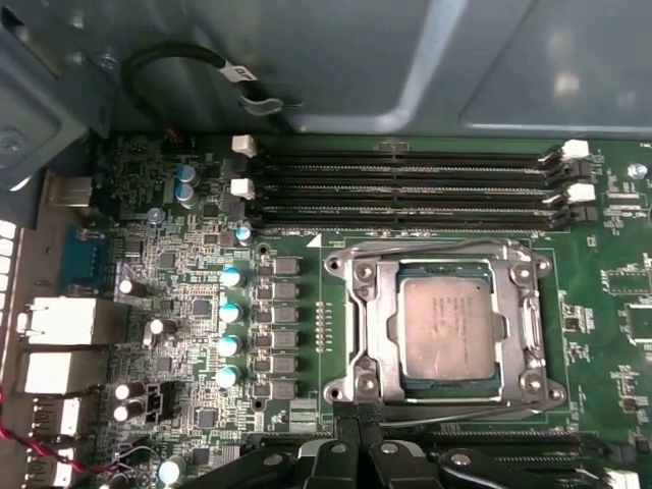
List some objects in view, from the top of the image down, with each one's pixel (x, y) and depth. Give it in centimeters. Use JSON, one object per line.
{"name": "black cable", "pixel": [254, 91], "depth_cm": 16.6}
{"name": "black memory slot", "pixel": [529, 161], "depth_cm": 18.9}
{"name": "silver cylindrical capacitor", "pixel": [187, 174], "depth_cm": 17.9}
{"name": "black memory slot", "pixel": [504, 180], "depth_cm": 18.8}
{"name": "silver cylindrical capacitor", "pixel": [186, 196], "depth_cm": 17.7}
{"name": "silver cylindrical capacitor", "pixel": [243, 233], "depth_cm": 17.4}
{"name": "silver cylindrical capacitor", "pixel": [231, 277], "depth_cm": 17.1}
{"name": "silver cylindrical capacitor", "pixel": [128, 286], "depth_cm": 16.5}
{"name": "metal CPU socket bracket", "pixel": [375, 322], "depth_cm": 17.0}
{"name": "gray square inductor", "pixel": [445, 324], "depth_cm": 16.9}
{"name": "silver cylindrical capacitor", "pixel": [157, 326], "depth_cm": 16.3}
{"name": "green motherboard", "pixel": [252, 335], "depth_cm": 17.4}
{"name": "silver cylindrical capacitor", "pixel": [230, 345], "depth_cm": 16.5}
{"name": "silver cylindrical capacitor", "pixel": [226, 377], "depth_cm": 16.2}
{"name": "silver cylindrical capacitor", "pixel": [126, 390], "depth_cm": 15.7}
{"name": "silver cylindrical capacitor", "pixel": [133, 409], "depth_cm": 15.6}
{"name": "red wire", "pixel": [36, 445], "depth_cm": 13.1}
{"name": "silver cylindrical capacitor", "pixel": [172, 470], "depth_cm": 15.5}

